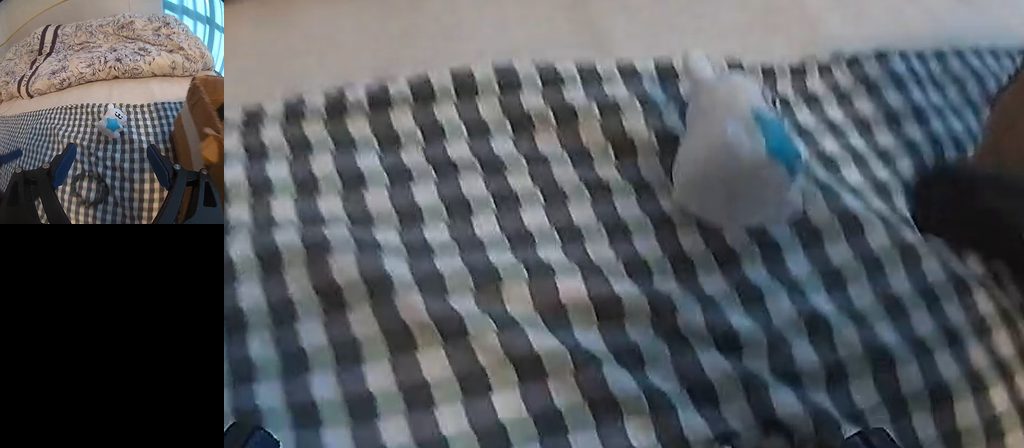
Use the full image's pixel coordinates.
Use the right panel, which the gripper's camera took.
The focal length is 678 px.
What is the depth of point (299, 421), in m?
0.199
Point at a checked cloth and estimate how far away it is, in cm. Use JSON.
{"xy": [254, 312], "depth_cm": 21.9}
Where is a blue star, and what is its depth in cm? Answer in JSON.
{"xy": [736, 159], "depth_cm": 23.0}
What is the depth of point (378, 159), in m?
0.267
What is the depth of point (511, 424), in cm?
20.9
